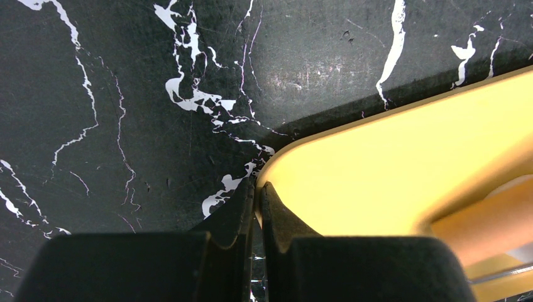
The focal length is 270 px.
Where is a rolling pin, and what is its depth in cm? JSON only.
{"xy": [487, 229], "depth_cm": 16.5}
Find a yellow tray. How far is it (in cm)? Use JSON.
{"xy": [376, 176], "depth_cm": 15.9}
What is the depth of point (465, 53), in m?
0.129
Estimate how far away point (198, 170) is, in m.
0.143
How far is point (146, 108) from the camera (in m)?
0.122
